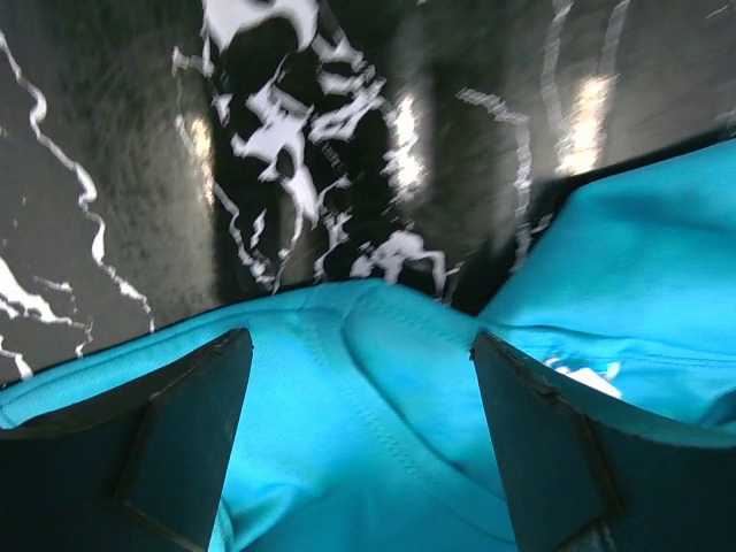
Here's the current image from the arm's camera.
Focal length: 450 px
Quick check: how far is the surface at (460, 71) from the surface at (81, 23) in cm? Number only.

9.8

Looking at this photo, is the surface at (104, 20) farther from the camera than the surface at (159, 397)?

Yes.

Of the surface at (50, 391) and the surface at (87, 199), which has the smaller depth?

surface at (87, 199)

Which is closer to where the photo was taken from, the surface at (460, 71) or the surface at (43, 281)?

surface at (460, 71)

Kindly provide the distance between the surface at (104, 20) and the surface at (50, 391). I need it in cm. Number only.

12.8

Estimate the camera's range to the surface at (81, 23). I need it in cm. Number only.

11.0

